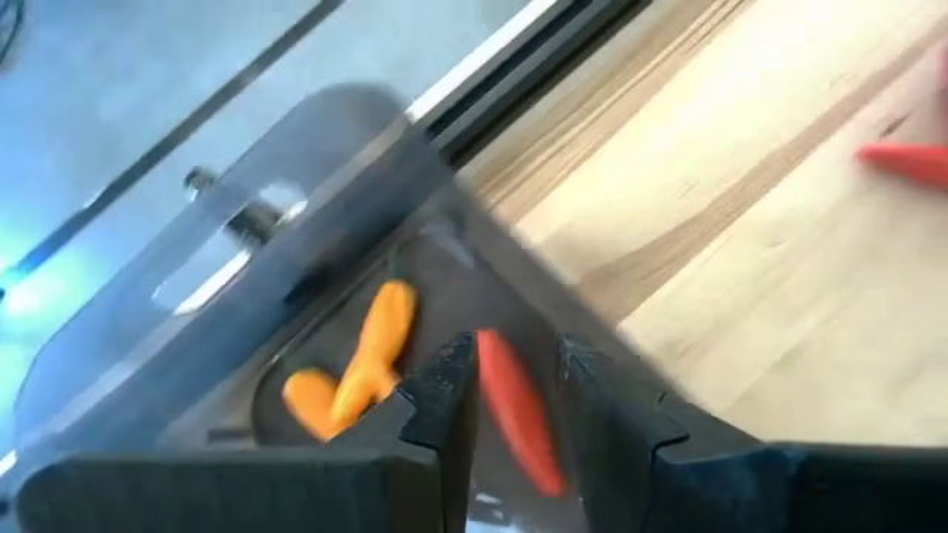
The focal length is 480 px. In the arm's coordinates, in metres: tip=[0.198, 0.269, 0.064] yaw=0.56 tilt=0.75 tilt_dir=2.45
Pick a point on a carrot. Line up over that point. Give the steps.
Carrot: pixel (514, 400)
Where the gripper would land: (561, 389)
Offset right in the picture ≈ -0.015 m
Offset up in the picture ≈ -0.005 m
Picture right, in the arm's axes = (cos(yaw), sin(yaw)) = (cos(0.56), sin(0.56)) = (0.847, 0.531)
Picture up, in the arm's axes = (-sin(yaw), cos(yaw)) = (-0.531, 0.847)
Move = offset right · picture right + offset up · picture up = -0.015 · (0.847, 0.531) + (-0.005) · (-0.531, 0.847) = (-0.010, -0.012) m
Goal = tip + move = (0.198, 0.269) + (-0.010, -0.012) = (0.188, 0.257) m
Distance to move = √((-0.010)² + (-0.012)²) = 0.016 m
Lined up before moving (within 0.02 m)? 0.016 < 0.02, so yes
